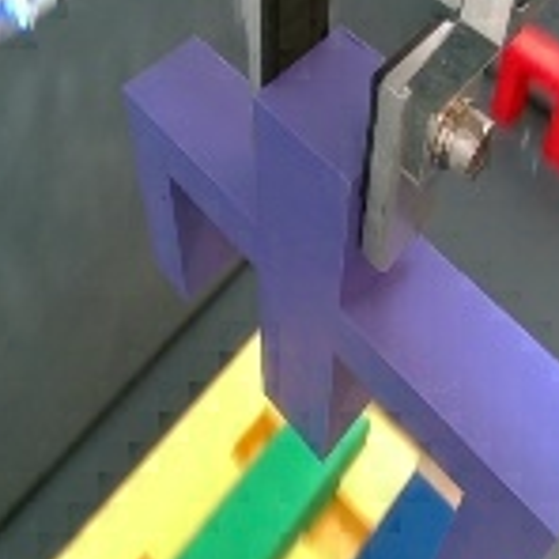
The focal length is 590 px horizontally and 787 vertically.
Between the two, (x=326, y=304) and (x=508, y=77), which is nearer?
(x=326, y=304)

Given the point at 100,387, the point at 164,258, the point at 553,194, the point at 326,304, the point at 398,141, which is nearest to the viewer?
the point at 398,141

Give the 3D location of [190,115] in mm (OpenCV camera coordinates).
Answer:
(-29, -41, 198)

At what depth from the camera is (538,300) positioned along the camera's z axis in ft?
1.621

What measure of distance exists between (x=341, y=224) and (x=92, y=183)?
0.347 m

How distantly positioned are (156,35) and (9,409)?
0.790 ft

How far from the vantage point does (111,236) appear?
0.455 meters

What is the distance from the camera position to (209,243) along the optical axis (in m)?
0.247

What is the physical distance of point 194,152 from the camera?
7.48 inches

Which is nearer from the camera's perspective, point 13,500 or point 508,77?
point 13,500

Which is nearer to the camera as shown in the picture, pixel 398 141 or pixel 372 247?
pixel 398 141

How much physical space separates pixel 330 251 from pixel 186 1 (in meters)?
0.389

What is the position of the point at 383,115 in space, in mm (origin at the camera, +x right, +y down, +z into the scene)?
(21, -25, 121)

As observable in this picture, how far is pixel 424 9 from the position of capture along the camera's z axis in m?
0.609

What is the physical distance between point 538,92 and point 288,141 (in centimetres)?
55.2

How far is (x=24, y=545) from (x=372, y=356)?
0.347m

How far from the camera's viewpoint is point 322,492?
0.349 metres

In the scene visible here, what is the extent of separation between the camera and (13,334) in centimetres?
41.9

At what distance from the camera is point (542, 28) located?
665 mm

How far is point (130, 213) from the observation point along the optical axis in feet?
1.521

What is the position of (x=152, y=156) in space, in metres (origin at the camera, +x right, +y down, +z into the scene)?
(-0.044, -0.032, 0.210)

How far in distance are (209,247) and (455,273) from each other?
11.4 cm

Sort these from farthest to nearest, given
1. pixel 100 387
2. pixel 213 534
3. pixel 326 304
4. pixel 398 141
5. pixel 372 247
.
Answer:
1. pixel 100 387
2. pixel 213 534
3. pixel 326 304
4. pixel 372 247
5. pixel 398 141
